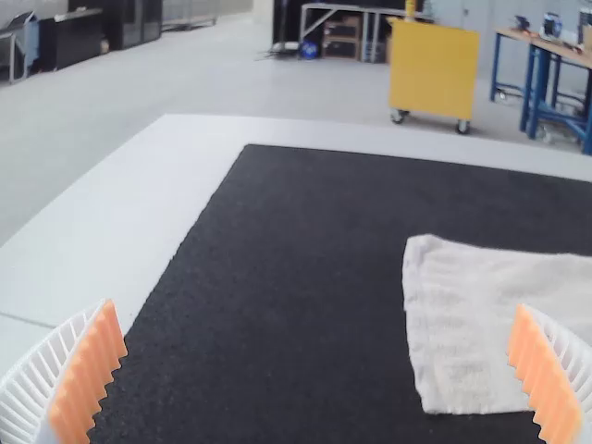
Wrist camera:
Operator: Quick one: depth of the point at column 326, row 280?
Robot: 50.8 cm
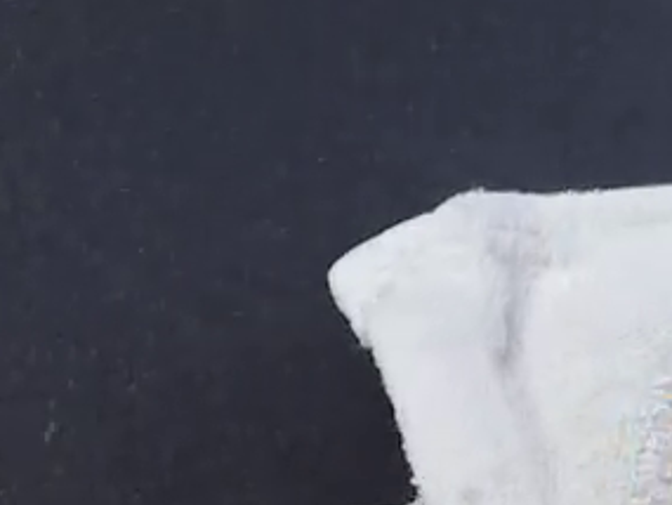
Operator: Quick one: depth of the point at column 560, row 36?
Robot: 24.4 cm
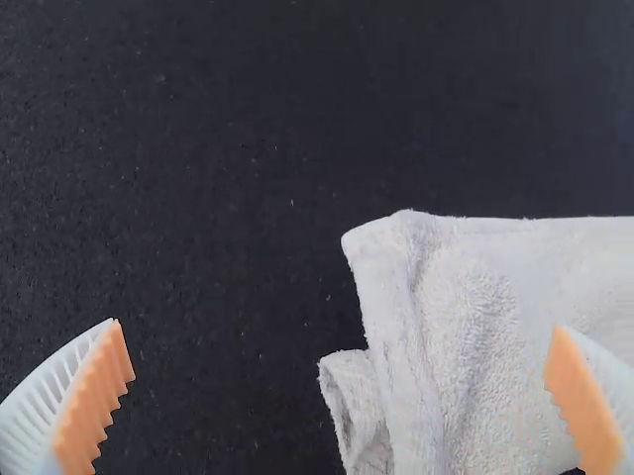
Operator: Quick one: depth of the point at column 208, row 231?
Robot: 19.0 cm
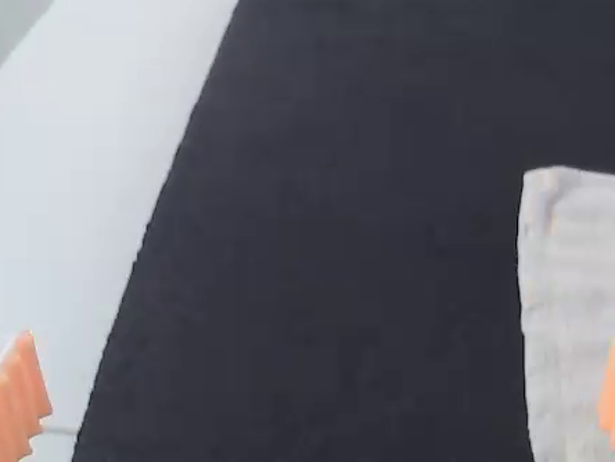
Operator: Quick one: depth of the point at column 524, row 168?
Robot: 53.6 cm
